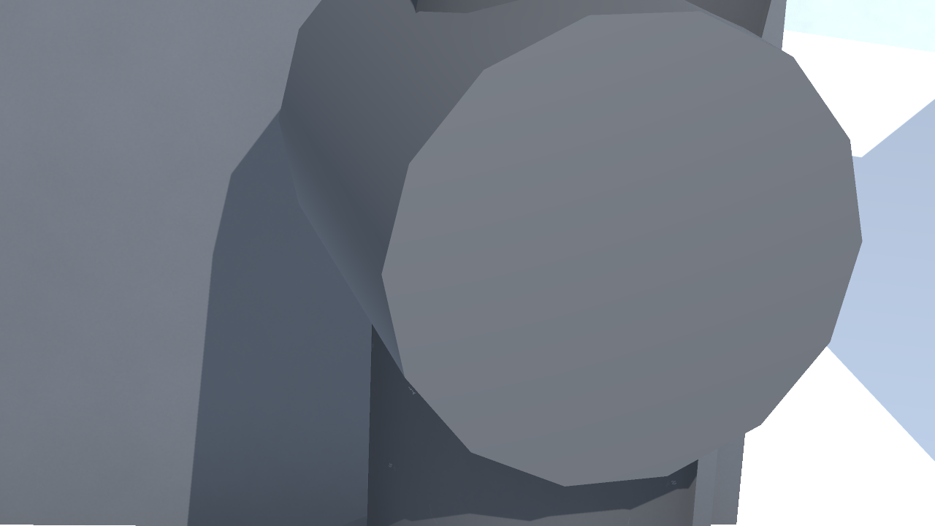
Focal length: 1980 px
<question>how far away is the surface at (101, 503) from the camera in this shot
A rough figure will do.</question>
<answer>The depth is 58 centimeters.</answer>
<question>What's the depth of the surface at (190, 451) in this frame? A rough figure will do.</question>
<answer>Its depth is about 57 centimeters.</answer>
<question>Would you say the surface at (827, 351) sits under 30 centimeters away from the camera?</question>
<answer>Nope</answer>
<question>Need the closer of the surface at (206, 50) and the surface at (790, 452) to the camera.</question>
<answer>That's the surface at (206, 50).</answer>
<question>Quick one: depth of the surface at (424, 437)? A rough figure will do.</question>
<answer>About 43 centimeters from the camera.</answer>
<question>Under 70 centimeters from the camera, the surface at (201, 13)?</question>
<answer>Yep</answer>
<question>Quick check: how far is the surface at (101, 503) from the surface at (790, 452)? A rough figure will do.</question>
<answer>About 22 centimeters apart.</answer>
